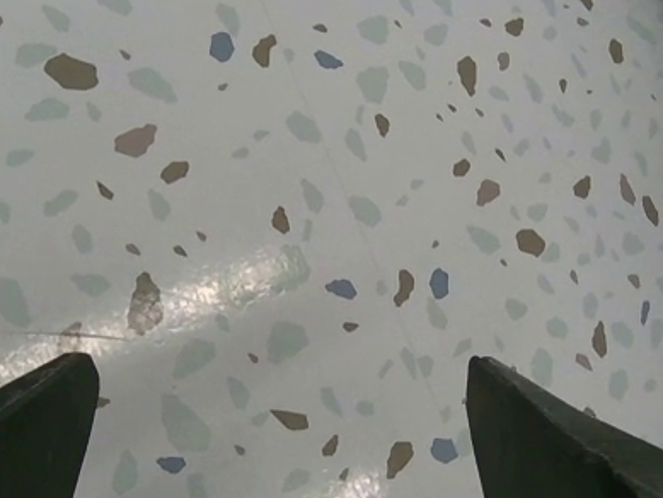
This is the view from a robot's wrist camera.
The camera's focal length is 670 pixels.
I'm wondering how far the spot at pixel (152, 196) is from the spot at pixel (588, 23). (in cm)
roughly 32.7 cm
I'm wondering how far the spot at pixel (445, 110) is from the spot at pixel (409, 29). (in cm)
roughly 4.9 cm
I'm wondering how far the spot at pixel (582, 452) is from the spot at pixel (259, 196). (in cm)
roughly 22.9 cm
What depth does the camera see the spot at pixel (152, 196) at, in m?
roughly 0.279 m
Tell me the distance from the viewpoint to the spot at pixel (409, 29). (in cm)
roughly 37.1 cm
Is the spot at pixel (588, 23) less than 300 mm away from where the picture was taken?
nope
